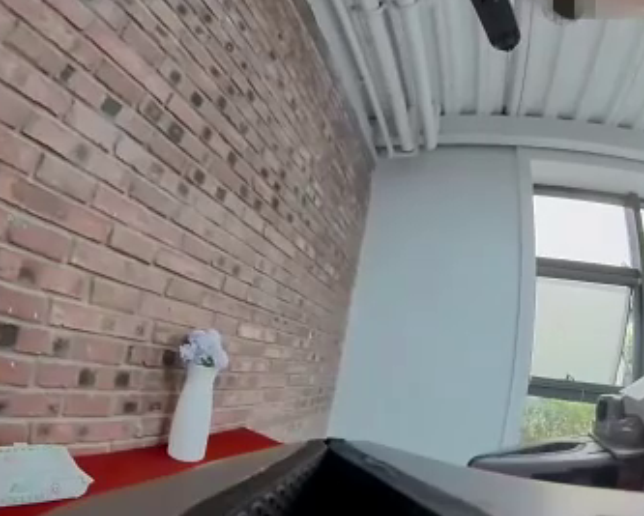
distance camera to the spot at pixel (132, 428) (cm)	53
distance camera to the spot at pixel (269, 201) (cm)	103
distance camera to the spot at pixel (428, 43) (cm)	156
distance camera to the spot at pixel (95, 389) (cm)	47
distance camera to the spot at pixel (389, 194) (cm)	211
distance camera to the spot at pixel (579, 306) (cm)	166
